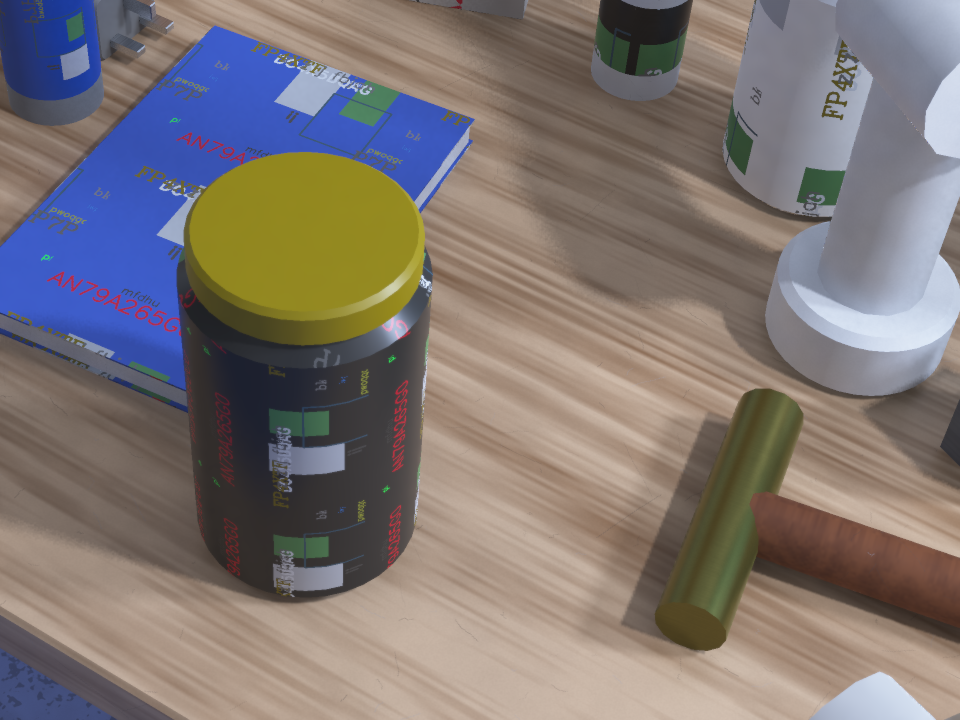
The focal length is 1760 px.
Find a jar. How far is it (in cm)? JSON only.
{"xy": [305, 369], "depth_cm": 54.5}
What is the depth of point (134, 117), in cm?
79.2
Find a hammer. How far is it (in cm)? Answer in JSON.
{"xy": [785, 537], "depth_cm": 65.0}
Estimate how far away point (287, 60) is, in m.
0.826
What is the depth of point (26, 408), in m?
0.695
